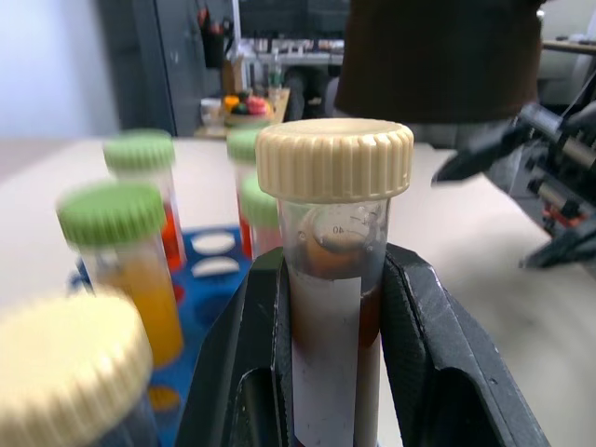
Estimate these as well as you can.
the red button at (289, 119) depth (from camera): not in view
estimated depth of the cream-capped tube at (333, 278): 76 millimeters
